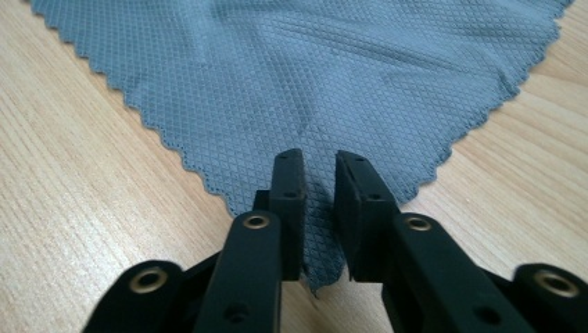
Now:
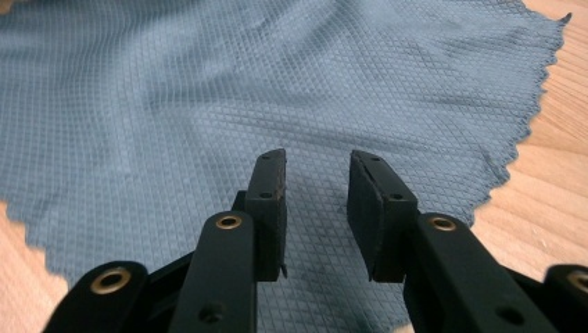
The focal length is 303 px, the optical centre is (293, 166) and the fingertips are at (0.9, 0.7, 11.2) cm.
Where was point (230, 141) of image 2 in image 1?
[290, 46]
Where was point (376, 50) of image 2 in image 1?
out of view
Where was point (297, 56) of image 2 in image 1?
out of view
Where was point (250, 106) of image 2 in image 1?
[308, 17]
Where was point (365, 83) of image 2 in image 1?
[402, 16]
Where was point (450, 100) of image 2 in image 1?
[474, 33]
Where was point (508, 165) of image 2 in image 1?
[519, 85]
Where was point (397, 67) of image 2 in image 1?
[432, 1]
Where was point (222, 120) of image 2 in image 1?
[283, 27]
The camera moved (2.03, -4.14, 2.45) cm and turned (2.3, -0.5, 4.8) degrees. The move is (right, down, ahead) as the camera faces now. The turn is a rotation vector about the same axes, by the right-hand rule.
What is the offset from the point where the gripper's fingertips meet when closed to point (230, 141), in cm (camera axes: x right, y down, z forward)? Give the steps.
In image 1: (290, 46)
Lens distortion: small
With the camera's turn undone = (290, 46) rotated by (-2.3, 0.5, -4.8) degrees = (283, 60)
Disparity in y = 60 - 141 = -81 px
Pixels from centre = 60 - 166 = -106 px
Depth = (focal length * move down - pixels from centre * move ahead) / disparity = (303 * (-4.14) - (-106) * 2.45) / (-81) = (-1254.42 - (-259.7)) / (-81) = -994.72 / (-81) = 12.3 cm
Right of the camera = (x - centre x) * depth / focal length = (230 - 293) * 12.3 / 303 = -2.6 cm
Down from the camera = (y - centre y) * depth / focal length = (141 - 166) * 12.3 / 303 = -1.0 cm
From the fingertips = (right, down, depth) - fingertips = (-2.6, -1.0, 12.3) - (0.9, 0.7, 11.2) = (-3.5, -1.7, 1.1) cm
If I closed now, would that point be between the fingertips? maybe
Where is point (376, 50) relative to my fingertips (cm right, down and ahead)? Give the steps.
In image 1: out of view, so can't triangulate
Depth by eye: about 15.1 cm
Right of the camera = (x - centre x) * depth / focal length = (376 - 293) * 15.1 / 303 = 4.1 cm
Down from the camera = (y - centre y) * depth / focal length = (50 - 166) * 15.1 / 303 = -5.8 cm
From the fingertips = (right, down, depth) - fingertips = (4.1, -5.8, 15.1) - (0.9, 0.7, 11.2) = (3.2, -6.5, 3.9) cm
If I closed now, would that point be between the fingertips? no
